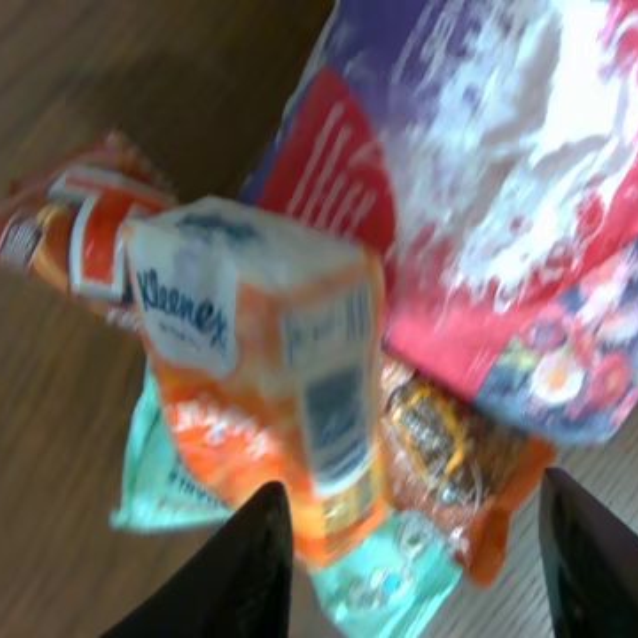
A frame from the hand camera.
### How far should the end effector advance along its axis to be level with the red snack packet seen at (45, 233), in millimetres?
59 millimetres

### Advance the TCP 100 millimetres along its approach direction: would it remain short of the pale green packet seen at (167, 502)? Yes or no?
no

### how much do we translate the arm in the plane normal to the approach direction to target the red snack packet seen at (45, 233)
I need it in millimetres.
left: 85 millimetres; up: 33 millimetres

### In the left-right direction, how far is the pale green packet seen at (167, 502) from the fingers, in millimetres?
left: 71 millimetres

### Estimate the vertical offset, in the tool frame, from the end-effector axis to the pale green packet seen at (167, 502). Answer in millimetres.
down: 52 millimetres

